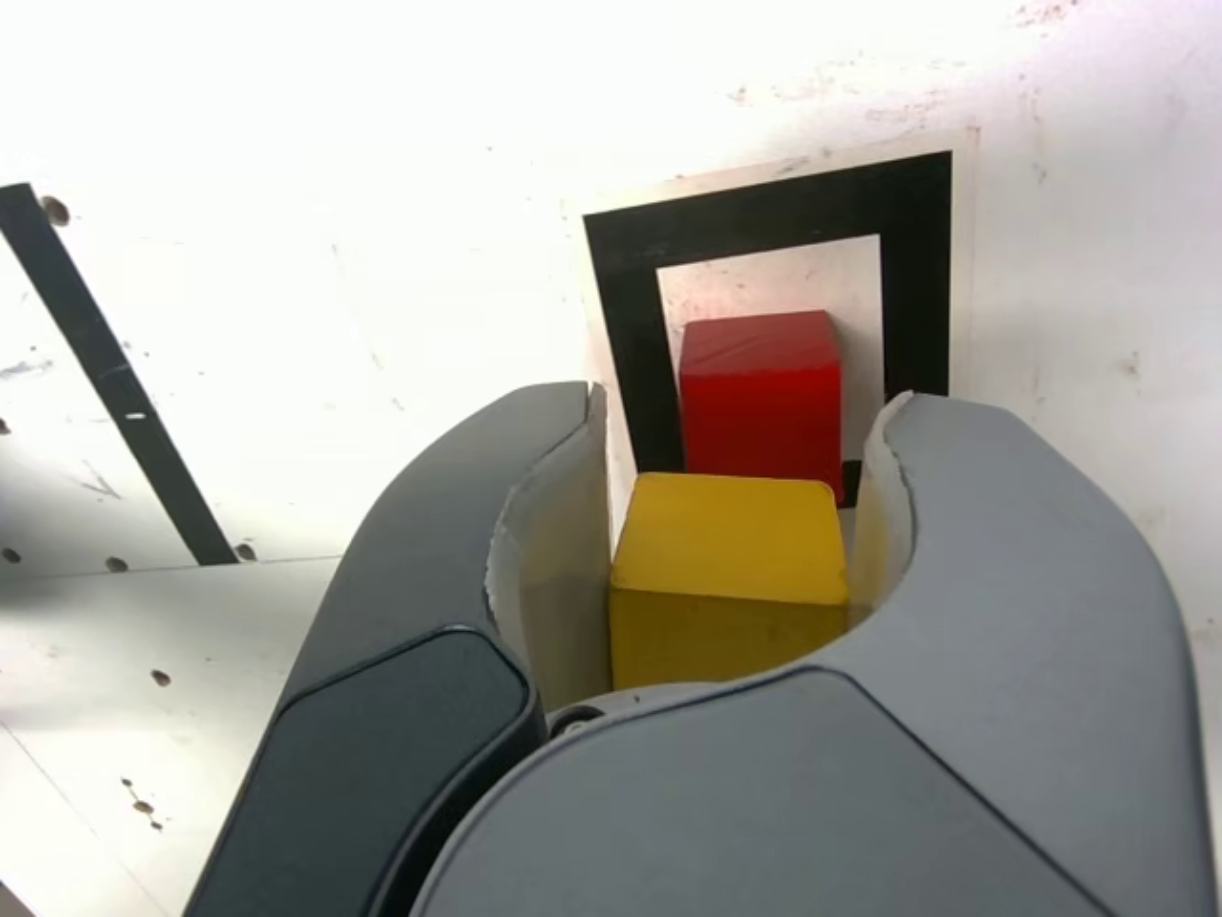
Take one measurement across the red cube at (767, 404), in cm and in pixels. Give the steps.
True size ≈ 3.9 cm
Edges: (680, 404), (841, 404)
Apparent size = 841 - 680 = 161 px
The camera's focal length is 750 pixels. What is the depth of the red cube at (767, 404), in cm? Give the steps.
Distance = focal length × true size / apparent size = 750 × 3.9 / 161 = 18.2 cm
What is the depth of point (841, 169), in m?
0.194
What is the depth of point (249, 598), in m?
0.310
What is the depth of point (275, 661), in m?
0.328
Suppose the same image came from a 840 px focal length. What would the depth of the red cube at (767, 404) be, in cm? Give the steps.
Distance = focal length × true size / apparent size = 840 × 3.9 / 161 = 20.3 cm
